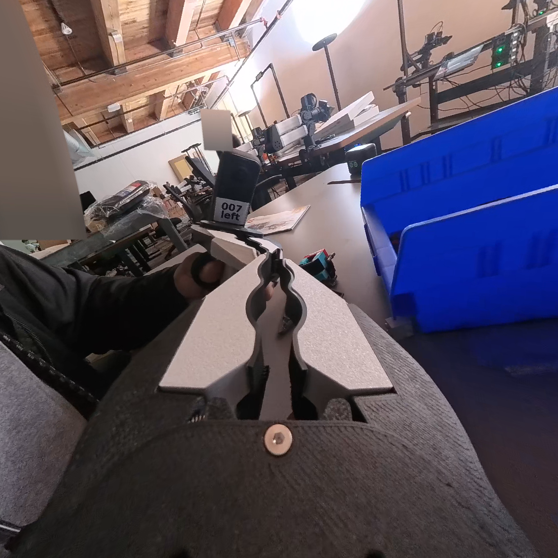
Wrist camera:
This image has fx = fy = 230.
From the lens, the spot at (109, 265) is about 105.5 inches away.
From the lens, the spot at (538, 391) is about 5.2 inches away.
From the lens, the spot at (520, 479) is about 4.3 inches away.
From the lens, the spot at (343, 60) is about 145.4 inches away.
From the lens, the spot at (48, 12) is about 116.9 inches away.
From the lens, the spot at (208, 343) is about 3.0 inches away.
